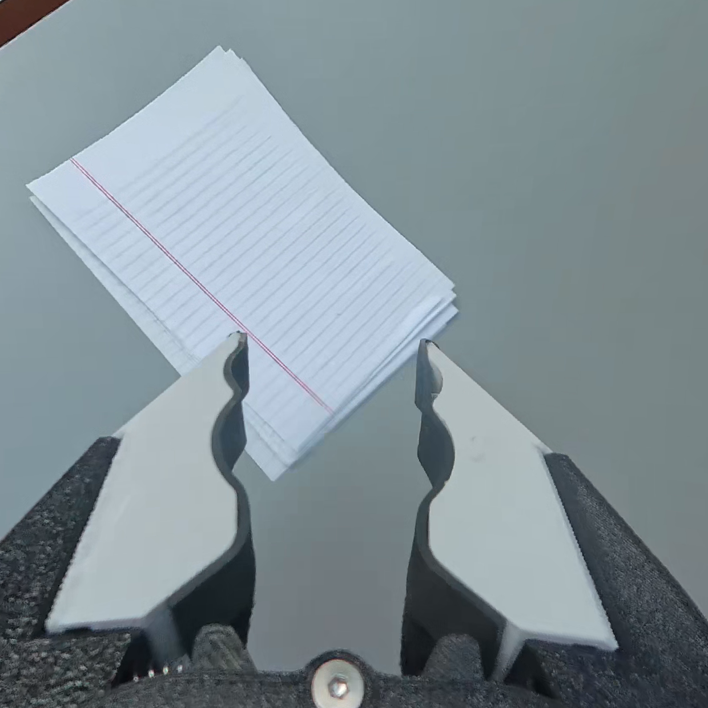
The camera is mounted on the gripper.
Q: What's the camera depth reading for pixel (483, 614)? Tell me briefly.
A: The image puts pixel (483, 614) at a depth of 0.062 m.
Q: How far is pixel (109, 574) from me, looking through this camera? Tell me briefly.
A: Measured from the camera, pixel (109, 574) is 0.063 m away.
Q: how far away is pixel (393, 61) from the camera in this shot
Answer in a sentence.
A: In this image, the depth of pixel (393, 61) is roughly 0.303 m.
Q: i need the depth for pixel (418, 337)
Answer in a sentence.
A: The estimated depth of pixel (418, 337) from the camera is 0.255 m.
Q: I'd like to know the distance between pixel (109, 574) and pixel (418, 337). Answer in a sentence.
A: Pixel (418, 337) lies at a distance from pixel (109, 574) of about 0.208 m.
Q: So how far away from us is pixel (679, 578) in this picture? Answer in a sentence.
A: Relative to the camera, pixel (679, 578) sits at a depth of 0.252 m.
Q: Tell me the distance between the camera and pixel (154, 396). Tell me briefly.
A: Pixel (154, 396) is at a depth of 0.214 m.
Q: How much distance lies between pixel (393, 61) and pixel (154, 396), point to point? Tell me briefly.
A: The straight-line distance between pixel (393, 61) and pixel (154, 396) is 0.249 m.
